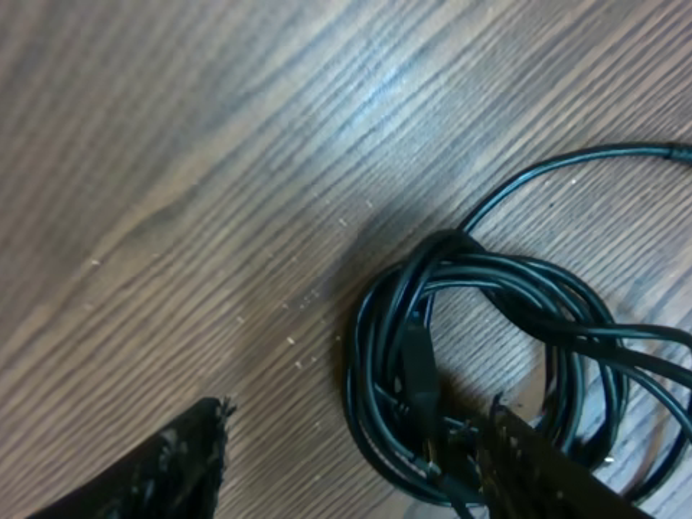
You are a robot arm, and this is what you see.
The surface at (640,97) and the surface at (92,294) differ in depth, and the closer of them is the surface at (640,97).
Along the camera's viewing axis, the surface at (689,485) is 0.191 m out.
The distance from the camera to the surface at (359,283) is 0.191 m.
